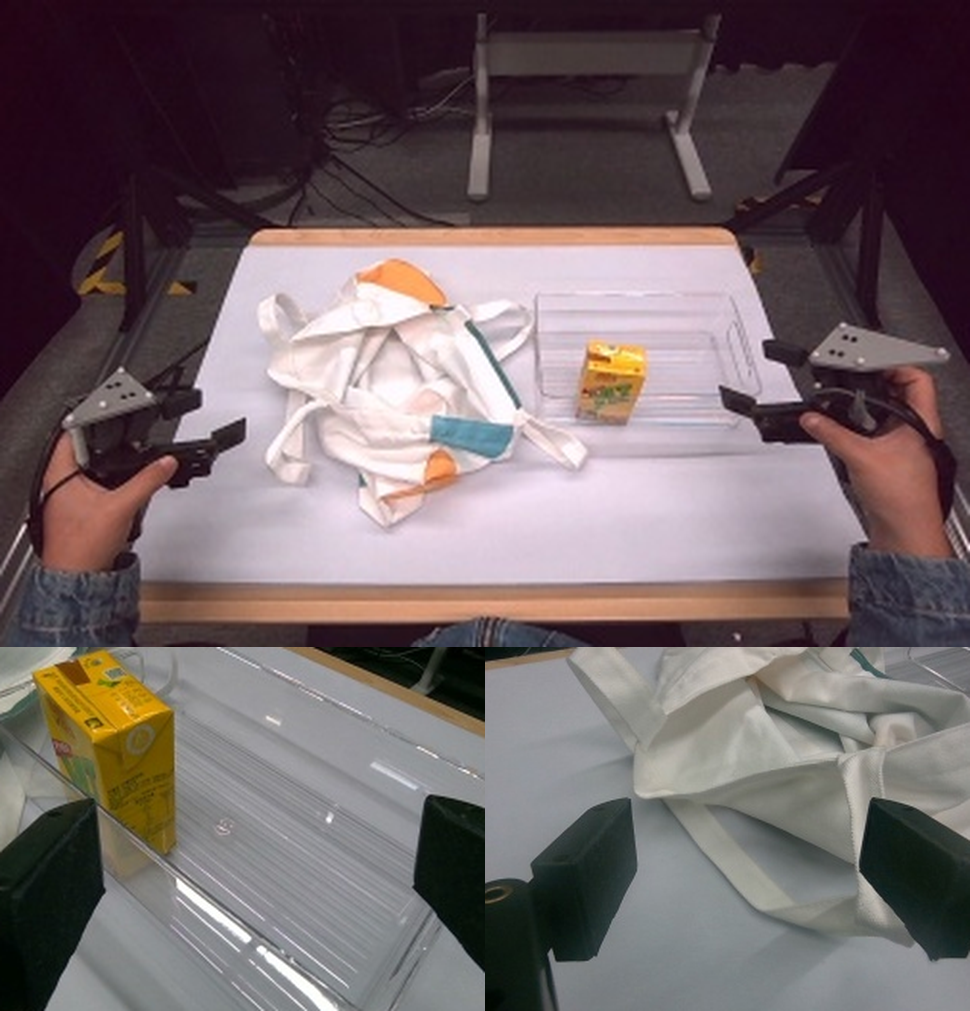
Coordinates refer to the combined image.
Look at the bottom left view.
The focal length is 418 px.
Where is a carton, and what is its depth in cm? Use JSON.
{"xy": [115, 762], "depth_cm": 18.5}
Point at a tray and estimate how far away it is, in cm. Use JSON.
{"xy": [434, 765], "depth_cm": 25.7}
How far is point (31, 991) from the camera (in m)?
0.065
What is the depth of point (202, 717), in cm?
37.2
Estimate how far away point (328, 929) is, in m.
0.240
